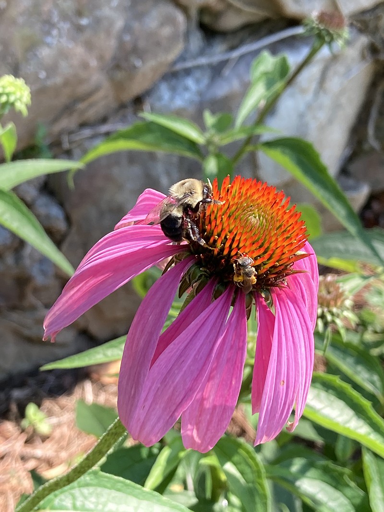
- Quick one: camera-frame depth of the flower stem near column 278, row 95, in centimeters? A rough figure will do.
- 32 centimeters
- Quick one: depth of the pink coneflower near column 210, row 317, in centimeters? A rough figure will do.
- 19 centimeters
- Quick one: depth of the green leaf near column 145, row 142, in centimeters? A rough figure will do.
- 31 centimeters
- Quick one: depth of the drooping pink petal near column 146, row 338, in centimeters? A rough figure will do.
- 19 centimeters
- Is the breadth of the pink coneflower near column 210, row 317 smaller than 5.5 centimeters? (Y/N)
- N
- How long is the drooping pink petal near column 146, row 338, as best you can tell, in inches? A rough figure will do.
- 2 inches
